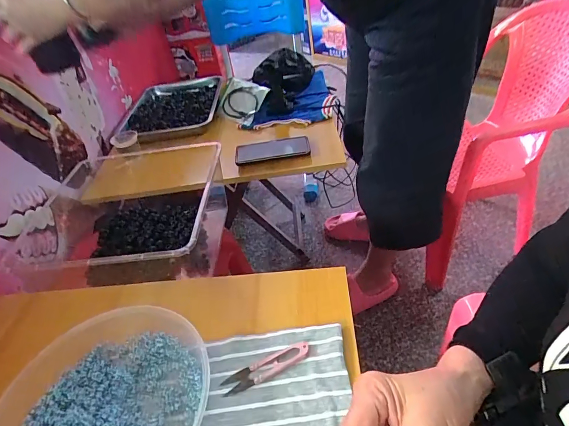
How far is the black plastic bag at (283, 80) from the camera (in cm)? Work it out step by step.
Opposite edges: (313, 66), (268, 111)
Physical span ≈ 18.7 cm
Span in the image = √((313 − 268)² + (111 − 66)²) = 64 px
Focal length ≈ 370 px
Depth = focal length × physical span ÷ span in the image = 370 × 18.7 ÷ 64 = 108.1 cm
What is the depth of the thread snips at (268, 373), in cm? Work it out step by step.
Opposite edges: (224, 394), (309, 350)
Physical span ≈ 10.5 cm
Span in the image = √((309 − 224)² + (394 − 350)²) = 96 px
Depth = focal length × physical span ÷ span in the image = 370 × 10.5 ÷ 96 = 40.5 cm
